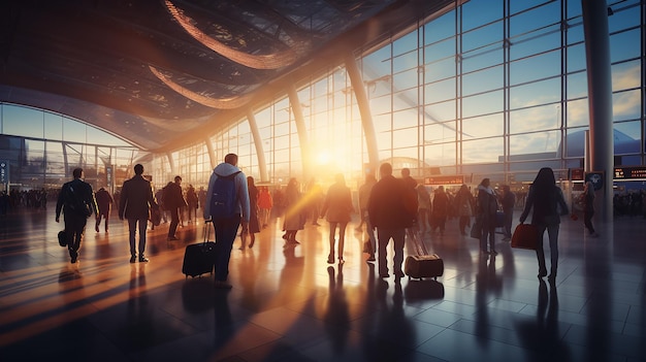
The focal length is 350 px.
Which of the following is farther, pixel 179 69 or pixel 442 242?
pixel 179 69

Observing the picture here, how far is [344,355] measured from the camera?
2598 millimetres

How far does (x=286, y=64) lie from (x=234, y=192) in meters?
17.6

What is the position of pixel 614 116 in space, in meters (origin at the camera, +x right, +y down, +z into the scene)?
(11.80, -2.63, 14.14)

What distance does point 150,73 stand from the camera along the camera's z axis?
22.5 metres

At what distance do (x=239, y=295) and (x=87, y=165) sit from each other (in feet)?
165

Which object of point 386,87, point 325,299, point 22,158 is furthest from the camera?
point 22,158

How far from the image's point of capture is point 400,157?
21.0 metres

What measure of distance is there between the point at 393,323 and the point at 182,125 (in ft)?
119

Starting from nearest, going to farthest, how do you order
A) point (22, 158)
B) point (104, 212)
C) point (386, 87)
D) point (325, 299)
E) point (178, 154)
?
1. point (325, 299)
2. point (104, 212)
3. point (386, 87)
4. point (22, 158)
5. point (178, 154)

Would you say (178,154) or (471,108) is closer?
(471,108)

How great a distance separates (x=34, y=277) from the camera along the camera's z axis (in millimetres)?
4996

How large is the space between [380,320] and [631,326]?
7.45ft

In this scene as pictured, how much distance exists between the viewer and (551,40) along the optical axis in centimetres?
1588

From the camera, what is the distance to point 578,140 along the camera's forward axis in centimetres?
5628

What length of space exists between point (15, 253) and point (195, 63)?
1606 cm

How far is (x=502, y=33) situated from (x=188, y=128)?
30.7m

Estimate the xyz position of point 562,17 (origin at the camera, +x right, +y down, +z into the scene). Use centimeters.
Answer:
(1064, -728, 1549)

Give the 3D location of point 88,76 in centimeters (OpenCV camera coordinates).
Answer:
(-1655, -735, 2462)

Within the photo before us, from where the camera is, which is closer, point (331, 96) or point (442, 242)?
point (442, 242)

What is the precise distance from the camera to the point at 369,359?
2.52 meters

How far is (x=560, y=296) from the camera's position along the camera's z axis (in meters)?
4.14

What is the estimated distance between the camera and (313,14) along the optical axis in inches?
619
